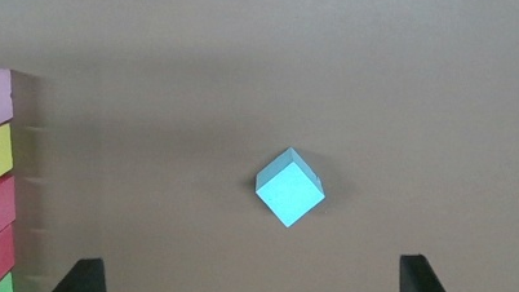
Query: How wide is the light blue block @ (288, 185), for grasping purposes in mm? Roughly is fine. Number only.
Result: 67
